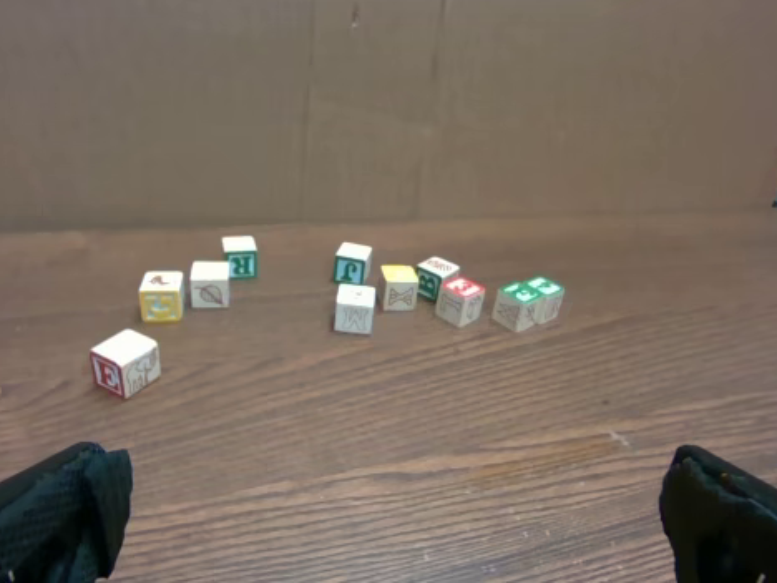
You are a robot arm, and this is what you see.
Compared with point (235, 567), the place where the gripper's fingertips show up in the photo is higher.
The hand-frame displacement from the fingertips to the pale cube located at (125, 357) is 15.8 cm left, 11.9 cm down and 21.4 cm forward.
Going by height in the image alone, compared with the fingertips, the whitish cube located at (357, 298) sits higher.
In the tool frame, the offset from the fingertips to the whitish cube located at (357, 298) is 1.4 cm left, 13.0 cm down and 31.7 cm forward.
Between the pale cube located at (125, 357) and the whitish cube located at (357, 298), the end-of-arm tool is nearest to the pale cube.
